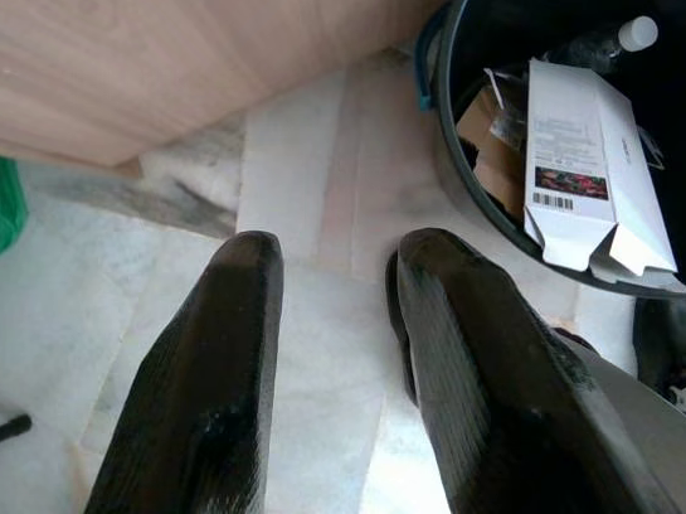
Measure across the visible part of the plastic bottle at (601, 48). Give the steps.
Actual size ≈ 4.4 cm
Edges: (596, 31), (609, 73)
Size in pixels = √((609 − 596)² + (73 − 31)²) = 44 px
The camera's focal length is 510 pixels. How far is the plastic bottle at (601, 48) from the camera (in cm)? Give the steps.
Depth = focal length × actual size / size in pixels = 510 × 4.4 / 44 = 51.0 cm
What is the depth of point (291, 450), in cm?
64.3
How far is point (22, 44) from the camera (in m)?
0.305
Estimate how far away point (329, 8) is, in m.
0.433
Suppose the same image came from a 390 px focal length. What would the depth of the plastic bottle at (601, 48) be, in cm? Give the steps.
Depth = focal length × actual size / size in pixels = 390 × 4.4 / 44 = 39.0 cm
